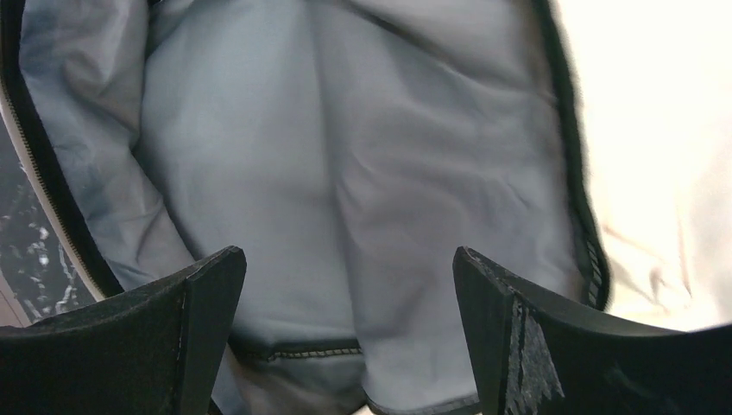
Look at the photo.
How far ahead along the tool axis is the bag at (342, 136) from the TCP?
8.4 cm
